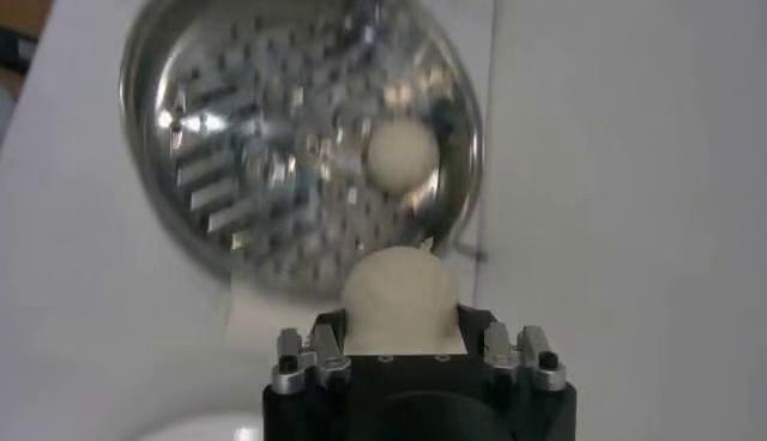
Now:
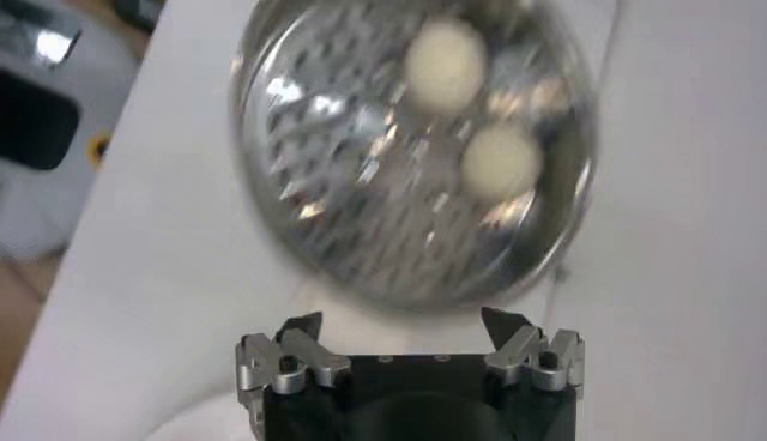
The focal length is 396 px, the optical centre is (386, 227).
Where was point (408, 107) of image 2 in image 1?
[309, 110]
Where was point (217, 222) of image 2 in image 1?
[129, 251]
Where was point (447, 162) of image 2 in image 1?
[353, 160]
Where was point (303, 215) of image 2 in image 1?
[216, 224]
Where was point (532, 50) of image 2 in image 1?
[415, 49]
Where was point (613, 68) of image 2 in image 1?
[497, 68]
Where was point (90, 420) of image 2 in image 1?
out of view
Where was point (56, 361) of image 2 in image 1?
out of view
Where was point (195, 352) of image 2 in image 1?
[120, 393]
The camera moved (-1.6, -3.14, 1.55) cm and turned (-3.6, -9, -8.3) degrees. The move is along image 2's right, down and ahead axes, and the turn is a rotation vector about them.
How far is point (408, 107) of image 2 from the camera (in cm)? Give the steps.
In image 1: (309, 110)
Lens distortion: small
Corrected for the turn = (309, 110) rotated by (3.6, 9, 8.3) degrees = (390, 79)
Shift in y = 79 - 107 = -28 px
Pixels from centre = 79 - 227 = -148 px
Depth = (focal length * move down - pixels from centre * move ahead) / shift = (396 * (-3.14) - (-148) * 1.55) / (-28) = (-1243.44 - (-229.4)) / (-28) = -1014.04 / (-28) = 36.2 cm
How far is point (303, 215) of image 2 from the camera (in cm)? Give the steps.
In image 1: (216, 224)
Lens distortion: small
Corrected for the turn = (216, 224) rotated by (3.6, 9, 8.3) degrees = (289, 181)
Shift in y = 181 - 215 = -34 px
Pixels from centre = 181 - 227 = -46 px
Depth = (focal length * move down - pixels from centre * move ahead) / shift = (396 * (-3.14) - (-46) * 1.55) / (-34) = (-1243.44 - (-71.3)) / (-34) = -1172.14 / (-34) = 34.5 cm
